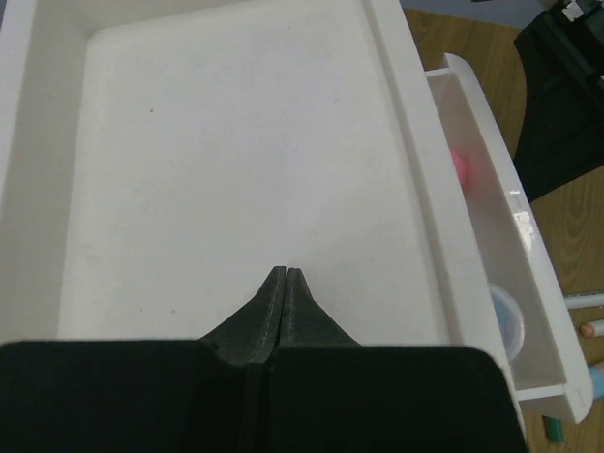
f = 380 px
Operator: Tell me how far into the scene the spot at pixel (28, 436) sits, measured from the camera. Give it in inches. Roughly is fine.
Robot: 1
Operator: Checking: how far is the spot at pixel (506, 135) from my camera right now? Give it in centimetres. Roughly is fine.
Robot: 44
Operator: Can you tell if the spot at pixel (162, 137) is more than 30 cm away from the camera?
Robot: no
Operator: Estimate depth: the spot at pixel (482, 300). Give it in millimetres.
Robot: 142
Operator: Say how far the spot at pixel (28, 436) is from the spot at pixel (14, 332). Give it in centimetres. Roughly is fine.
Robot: 16
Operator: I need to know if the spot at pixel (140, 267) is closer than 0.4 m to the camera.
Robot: yes
